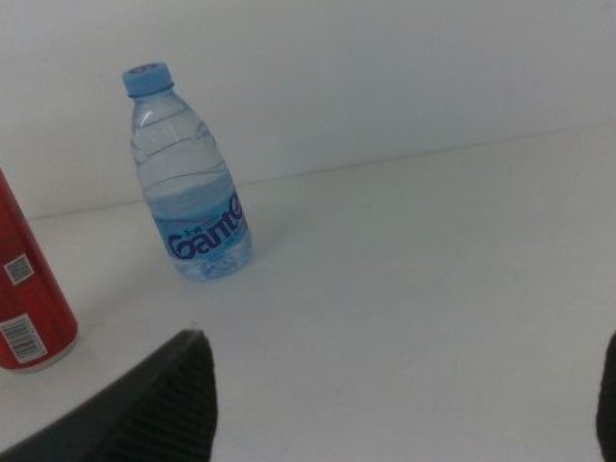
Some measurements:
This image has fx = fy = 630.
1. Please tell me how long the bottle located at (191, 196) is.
Around 16.7 cm
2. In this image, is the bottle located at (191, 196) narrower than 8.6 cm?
Yep
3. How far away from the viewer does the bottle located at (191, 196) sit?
Around 47.1 cm
